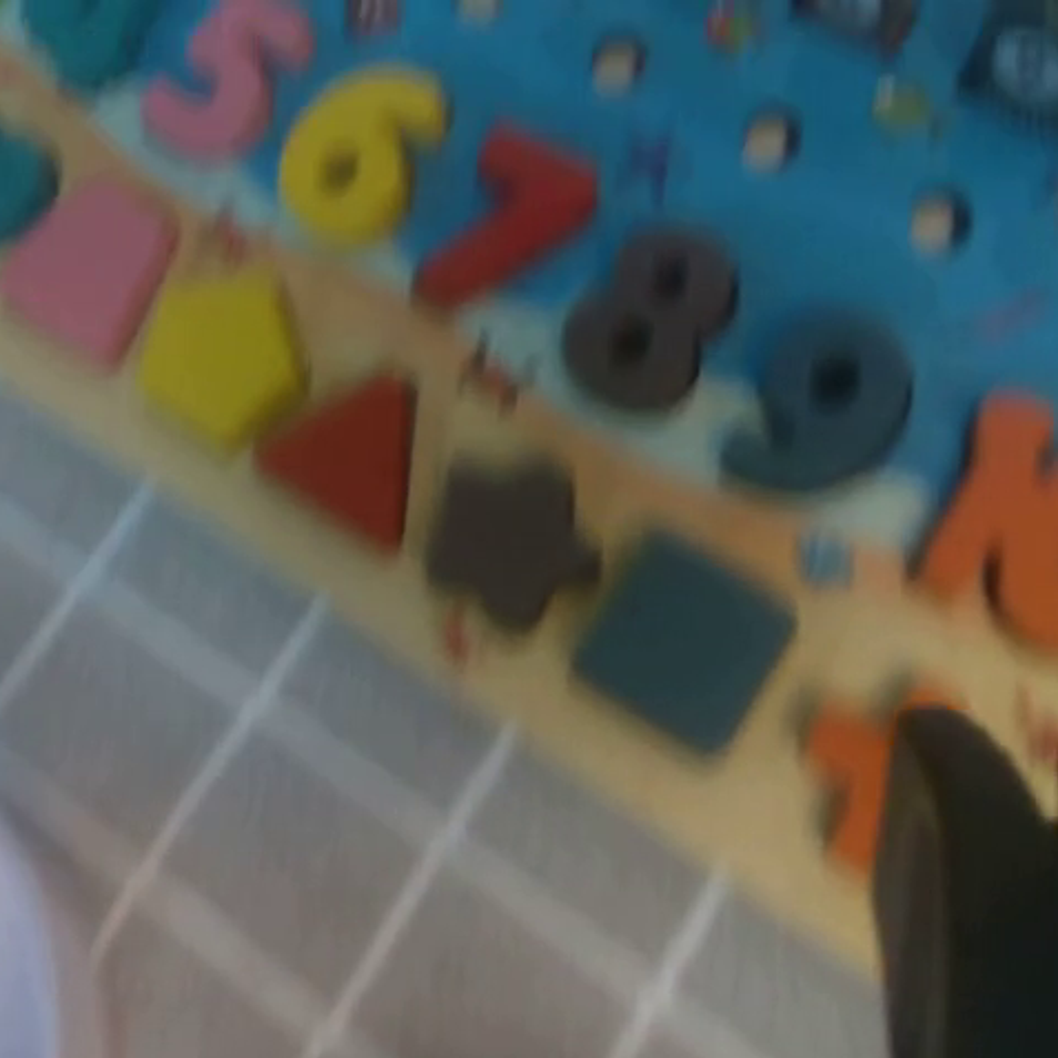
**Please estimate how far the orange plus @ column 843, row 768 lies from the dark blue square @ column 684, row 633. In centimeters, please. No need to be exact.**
About 4 cm

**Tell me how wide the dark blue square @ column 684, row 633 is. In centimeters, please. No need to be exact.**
About 4 cm

